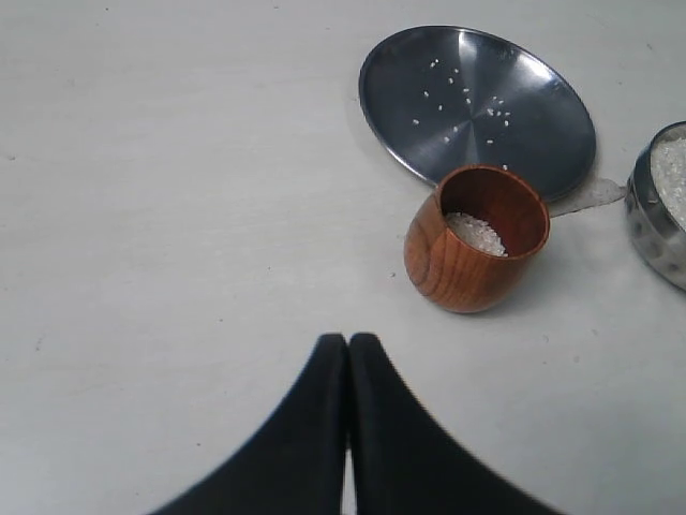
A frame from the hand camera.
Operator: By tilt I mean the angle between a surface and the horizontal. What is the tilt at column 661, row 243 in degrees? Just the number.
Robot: 81
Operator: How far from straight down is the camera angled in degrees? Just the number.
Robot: 32
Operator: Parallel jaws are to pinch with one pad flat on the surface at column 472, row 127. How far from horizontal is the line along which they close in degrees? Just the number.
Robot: 84
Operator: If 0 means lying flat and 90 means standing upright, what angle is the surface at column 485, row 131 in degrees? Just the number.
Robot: 0
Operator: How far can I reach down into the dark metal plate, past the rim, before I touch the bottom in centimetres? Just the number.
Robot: 1.6
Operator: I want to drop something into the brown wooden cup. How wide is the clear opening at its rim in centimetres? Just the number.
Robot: 6.5
